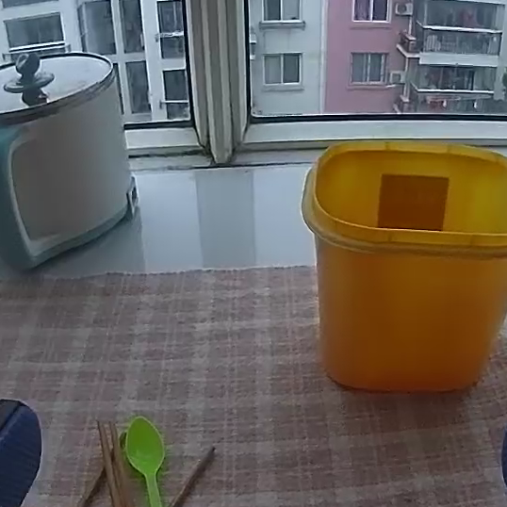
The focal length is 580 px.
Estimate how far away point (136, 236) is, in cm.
55.8
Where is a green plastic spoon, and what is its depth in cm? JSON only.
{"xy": [144, 441], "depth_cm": 35.0}
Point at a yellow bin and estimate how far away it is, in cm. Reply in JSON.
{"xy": [427, 237], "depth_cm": 30.3}
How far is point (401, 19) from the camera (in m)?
0.650
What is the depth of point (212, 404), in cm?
38.7
